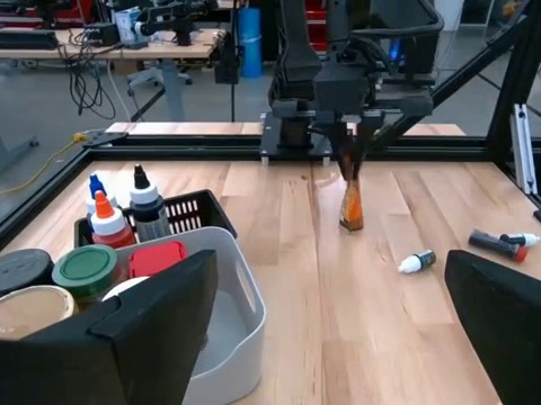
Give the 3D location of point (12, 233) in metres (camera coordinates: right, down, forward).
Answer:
(-0.326, 0.040, 0.489)

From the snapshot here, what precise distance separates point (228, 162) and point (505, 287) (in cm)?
59.2

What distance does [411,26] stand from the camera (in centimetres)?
32.5

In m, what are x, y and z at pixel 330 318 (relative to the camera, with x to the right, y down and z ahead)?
(0.061, 0.116, 0.358)

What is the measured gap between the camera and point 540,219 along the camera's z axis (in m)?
0.47

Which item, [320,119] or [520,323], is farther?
[320,119]

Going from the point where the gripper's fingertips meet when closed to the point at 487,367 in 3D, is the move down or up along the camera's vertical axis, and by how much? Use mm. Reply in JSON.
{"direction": "down", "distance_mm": 20}

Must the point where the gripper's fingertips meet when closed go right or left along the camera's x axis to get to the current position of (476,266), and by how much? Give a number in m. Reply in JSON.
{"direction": "right", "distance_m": 0.032}

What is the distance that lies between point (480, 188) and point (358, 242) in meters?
0.26

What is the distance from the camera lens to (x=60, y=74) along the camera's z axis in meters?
4.27

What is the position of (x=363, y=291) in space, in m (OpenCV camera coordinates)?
(0.101, 0.096, 0.384)

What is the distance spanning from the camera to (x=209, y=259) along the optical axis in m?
0.10

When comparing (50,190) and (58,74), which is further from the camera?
(58,74)

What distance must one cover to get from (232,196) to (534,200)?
459 millimetres

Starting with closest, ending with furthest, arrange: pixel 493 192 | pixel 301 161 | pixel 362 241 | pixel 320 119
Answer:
pixel 320 119 → pixel 362 241 → pixel 493 192 → pixel 301 161

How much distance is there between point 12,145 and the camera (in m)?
2.76

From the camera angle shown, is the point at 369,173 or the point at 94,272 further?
the point at 369,173

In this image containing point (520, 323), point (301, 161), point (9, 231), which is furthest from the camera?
point (301, 161)

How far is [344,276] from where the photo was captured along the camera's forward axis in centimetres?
40.7

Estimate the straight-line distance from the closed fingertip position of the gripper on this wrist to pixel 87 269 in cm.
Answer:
22.0

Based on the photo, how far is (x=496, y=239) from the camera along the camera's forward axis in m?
0.43

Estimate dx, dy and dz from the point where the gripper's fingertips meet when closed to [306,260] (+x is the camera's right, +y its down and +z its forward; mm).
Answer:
(24, 49, 324)

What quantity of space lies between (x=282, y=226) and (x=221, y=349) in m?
0.19

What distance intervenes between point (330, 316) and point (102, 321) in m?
0.32

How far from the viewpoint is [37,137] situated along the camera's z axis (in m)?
2.87

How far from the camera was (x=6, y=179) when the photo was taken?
7.783 feet

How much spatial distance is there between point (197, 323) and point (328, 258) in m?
0.35
